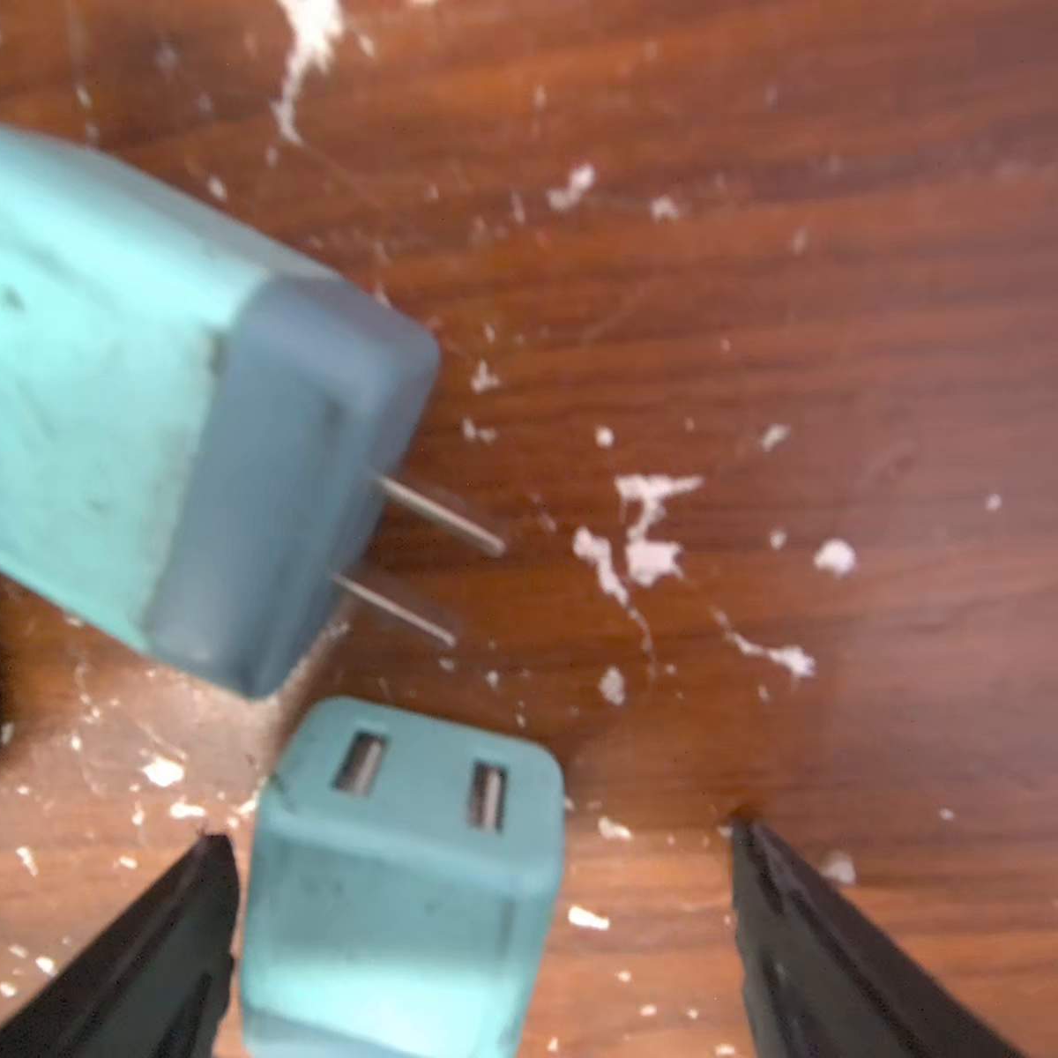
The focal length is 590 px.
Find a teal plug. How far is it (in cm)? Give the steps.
Location: (406, 861)
Edge pixels: (251, 871), (552, 910)
Apparent size = √((552 − 251)² + (910 − 871)²) = 304 px
Actual size ≈ 3.9 cm
Distance = focal length × actual size ÷ apparent size = 590 × 3.9 ÷ 304 = 7.6 cm
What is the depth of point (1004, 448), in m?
0.07
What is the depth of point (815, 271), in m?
0.07
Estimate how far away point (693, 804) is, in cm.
9.5
